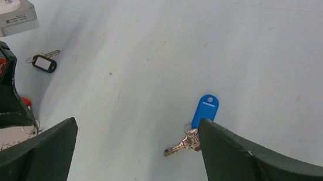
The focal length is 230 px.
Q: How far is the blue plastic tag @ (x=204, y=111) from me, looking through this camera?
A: 26.1 cm
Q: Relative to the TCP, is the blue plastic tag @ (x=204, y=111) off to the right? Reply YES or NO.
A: YES
